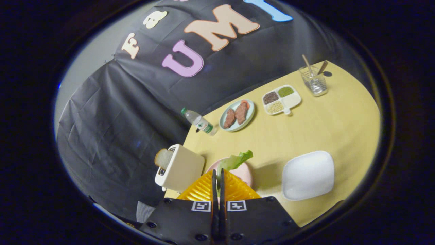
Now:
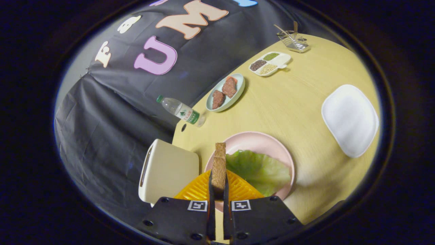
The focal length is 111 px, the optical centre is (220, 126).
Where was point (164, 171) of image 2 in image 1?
[180, 168]
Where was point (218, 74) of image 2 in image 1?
[239, 87]
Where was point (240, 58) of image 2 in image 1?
[261, 77]
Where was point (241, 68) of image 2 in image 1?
[258, 92]
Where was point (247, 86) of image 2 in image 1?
[254, 117]
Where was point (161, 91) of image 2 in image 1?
[185, 92]
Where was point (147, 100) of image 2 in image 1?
[170, 97]
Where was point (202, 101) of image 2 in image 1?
[218, 112]
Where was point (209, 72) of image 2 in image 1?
[230, 85]
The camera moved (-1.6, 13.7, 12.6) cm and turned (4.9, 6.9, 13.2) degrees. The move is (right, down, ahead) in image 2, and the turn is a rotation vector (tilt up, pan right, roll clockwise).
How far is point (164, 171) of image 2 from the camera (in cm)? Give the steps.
Match in image 1: (180, 168)
Lens distortion: too large to triangulate
Estimated depth ≈ 23.7 cm
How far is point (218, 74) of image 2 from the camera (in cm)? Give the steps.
Match in image 1: (239, 87)
Lens distortion: too large to triangulate
Estimated depth ≈ 68.5 cm
